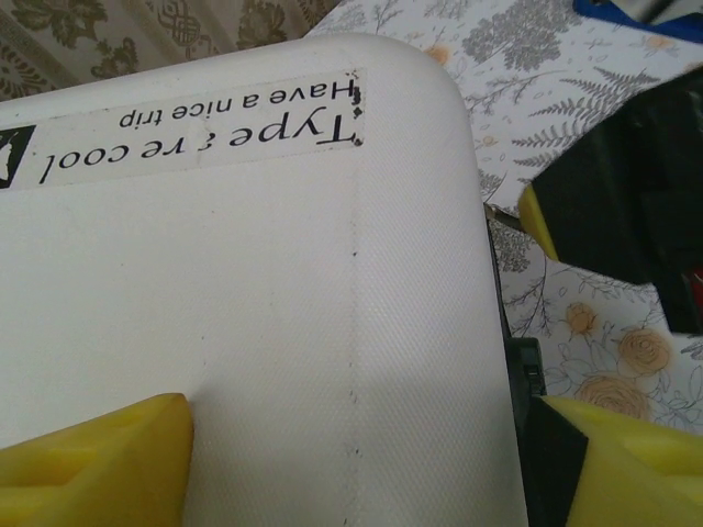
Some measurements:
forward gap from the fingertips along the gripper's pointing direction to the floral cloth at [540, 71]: 334 mm
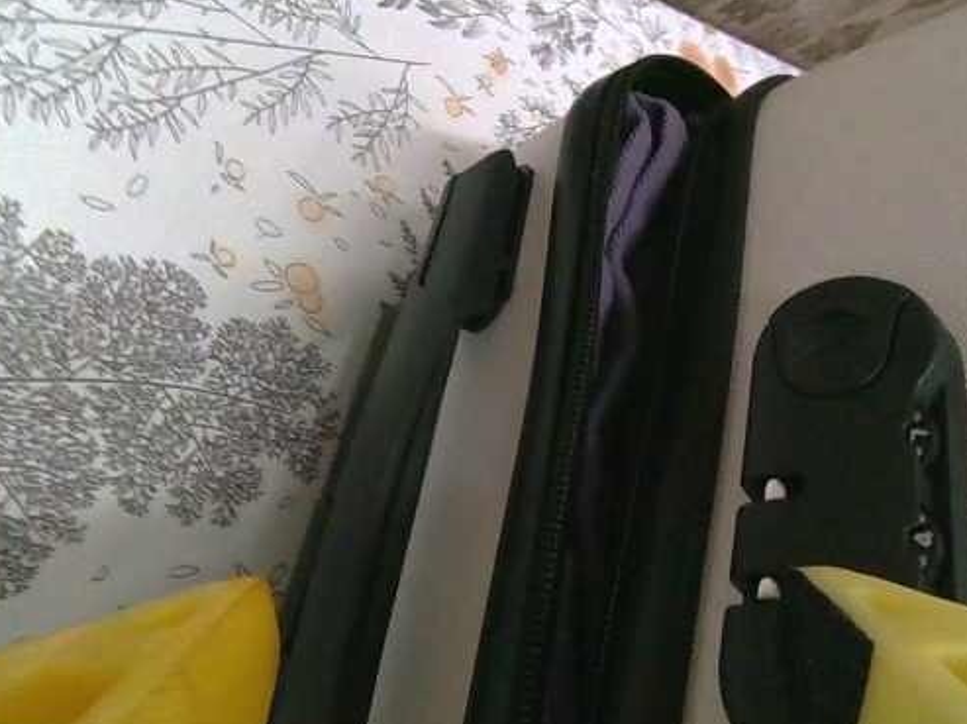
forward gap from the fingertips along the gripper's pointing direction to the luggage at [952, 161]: 80 mm
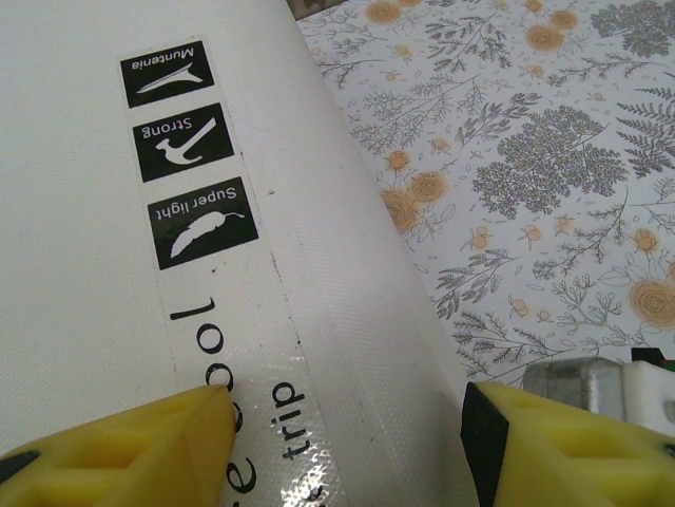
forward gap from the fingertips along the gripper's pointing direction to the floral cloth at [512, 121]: 346 mm
